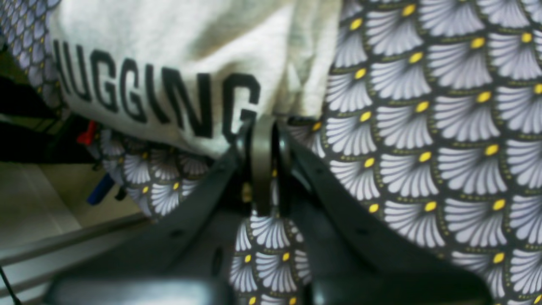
Which is the more faraway one, the spot at <93, 216> or the spot at <245, 95>? Tell me briefly.
=> the spot at <93, 216>
Tell me: the spot at <277, 93> or the spot at <168, 181>, which is nearer the camera? Tell me briefly.
=> It looks like the spot at <277, 93> is nearer.
How far into the scene is the spot at <271, 84>, counting from the camera? Tell me briefly.
=> Roughly 13.0cm.
